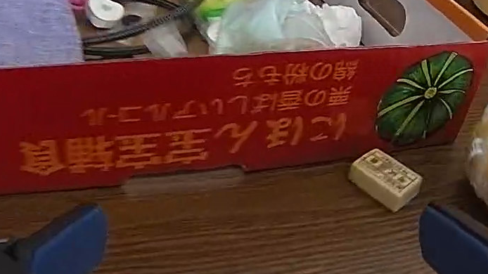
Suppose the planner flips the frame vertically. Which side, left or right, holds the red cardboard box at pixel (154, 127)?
left
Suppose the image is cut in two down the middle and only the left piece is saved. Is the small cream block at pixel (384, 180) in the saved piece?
no
